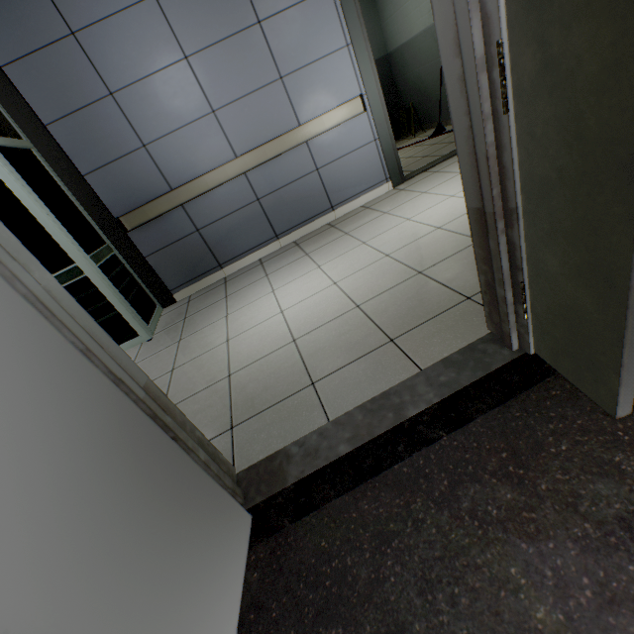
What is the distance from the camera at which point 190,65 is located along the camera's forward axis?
317cm

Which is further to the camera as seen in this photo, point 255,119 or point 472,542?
point 255,119

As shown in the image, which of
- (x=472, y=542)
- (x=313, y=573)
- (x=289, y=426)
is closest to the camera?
(x=472, y=542)

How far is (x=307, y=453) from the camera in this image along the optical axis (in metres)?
1.40

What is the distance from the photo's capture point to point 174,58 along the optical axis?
312 cm

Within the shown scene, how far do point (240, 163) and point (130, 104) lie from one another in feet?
3.78

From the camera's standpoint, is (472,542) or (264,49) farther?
(264,49)

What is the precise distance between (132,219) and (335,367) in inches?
122

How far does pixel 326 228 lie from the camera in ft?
13.2

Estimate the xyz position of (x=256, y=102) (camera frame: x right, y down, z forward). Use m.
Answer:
(-0.66, -2.33, 3.44)

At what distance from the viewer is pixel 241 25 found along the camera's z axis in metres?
3.15

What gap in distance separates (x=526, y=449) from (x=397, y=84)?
8.28 meters

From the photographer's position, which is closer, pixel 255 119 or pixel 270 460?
pixel 270 460

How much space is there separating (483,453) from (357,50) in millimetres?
4139

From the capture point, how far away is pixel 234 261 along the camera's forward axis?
4.08 meters

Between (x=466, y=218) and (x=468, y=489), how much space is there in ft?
7.34

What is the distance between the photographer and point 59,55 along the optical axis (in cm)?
290

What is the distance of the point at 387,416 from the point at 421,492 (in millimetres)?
348

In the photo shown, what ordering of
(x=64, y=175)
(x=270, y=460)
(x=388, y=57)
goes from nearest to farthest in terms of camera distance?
(x=270, y=460), (x=64, y=175), (x=388, y=57)

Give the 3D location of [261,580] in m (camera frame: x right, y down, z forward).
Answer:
(-0.19, 0.88, 1.06)

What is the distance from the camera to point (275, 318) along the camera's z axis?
101 inches

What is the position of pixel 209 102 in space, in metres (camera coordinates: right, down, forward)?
(-1.13, -2.26, 3.33)

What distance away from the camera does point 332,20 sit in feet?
10.9
